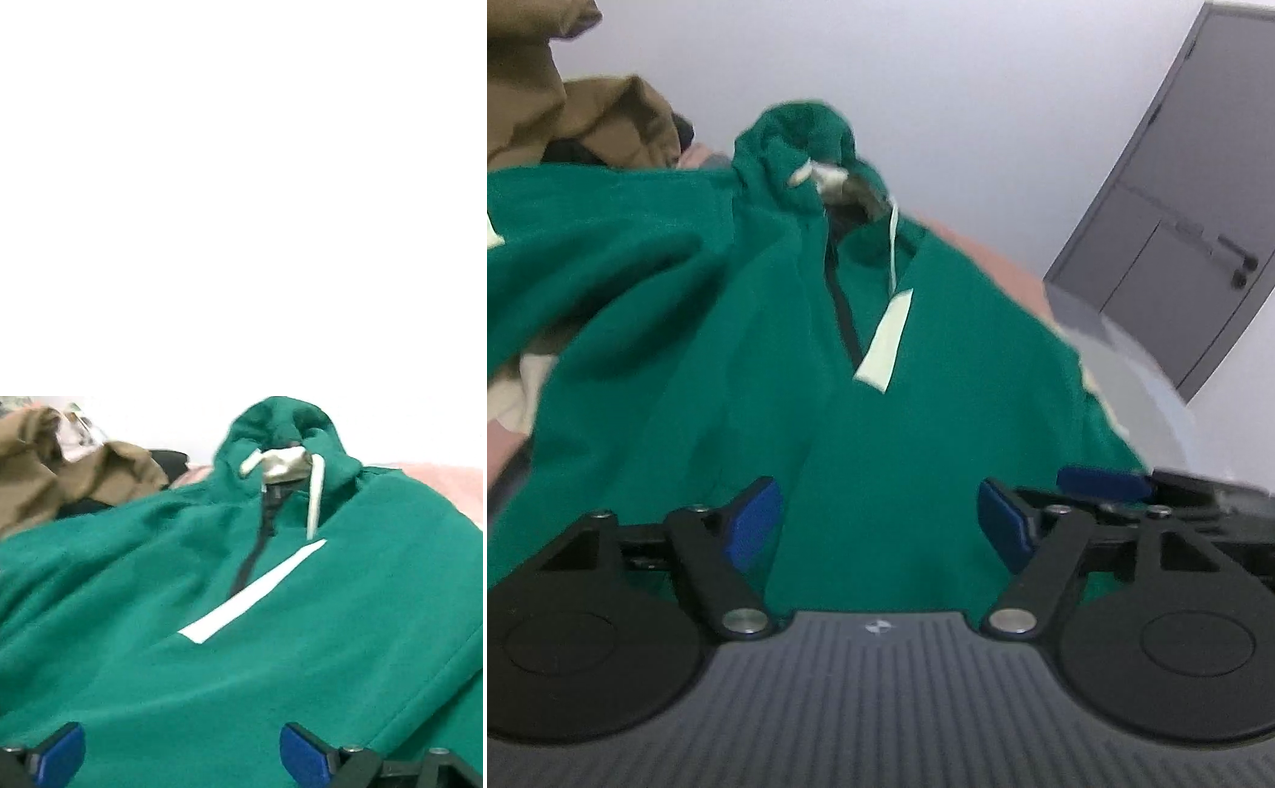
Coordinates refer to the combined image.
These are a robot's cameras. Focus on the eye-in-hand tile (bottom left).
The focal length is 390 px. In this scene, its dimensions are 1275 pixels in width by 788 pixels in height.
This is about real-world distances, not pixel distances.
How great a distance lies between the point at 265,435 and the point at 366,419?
1.006 meters

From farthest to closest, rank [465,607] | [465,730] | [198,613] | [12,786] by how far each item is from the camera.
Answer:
1. [198,613]
2. [465,607]
3. [465,730]
4. [12,786]

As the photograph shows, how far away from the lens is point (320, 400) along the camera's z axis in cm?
143.9

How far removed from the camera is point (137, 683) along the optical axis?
0.870 ft

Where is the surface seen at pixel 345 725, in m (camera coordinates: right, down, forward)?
(0.064, 0.078, 0.223)

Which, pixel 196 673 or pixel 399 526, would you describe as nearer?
pixel 196 673

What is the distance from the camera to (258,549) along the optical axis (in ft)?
1.374

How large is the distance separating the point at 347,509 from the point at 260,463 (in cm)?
17.9

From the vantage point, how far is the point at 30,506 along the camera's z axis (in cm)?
53.7

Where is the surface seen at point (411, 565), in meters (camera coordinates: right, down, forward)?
(0.147, -0.025, 0.320)

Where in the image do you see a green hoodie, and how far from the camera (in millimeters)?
[283, 635], 298 millimeters

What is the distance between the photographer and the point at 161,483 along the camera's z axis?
2.118 ft

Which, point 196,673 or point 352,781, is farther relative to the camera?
point 196,673

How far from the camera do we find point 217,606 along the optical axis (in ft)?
1.129

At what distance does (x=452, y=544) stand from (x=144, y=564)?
0.288 metres

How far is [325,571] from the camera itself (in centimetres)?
35.9

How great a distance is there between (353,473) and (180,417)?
1440 mm

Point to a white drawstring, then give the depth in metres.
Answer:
[316,499], 0.433 metres

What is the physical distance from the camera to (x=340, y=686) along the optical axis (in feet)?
0.815
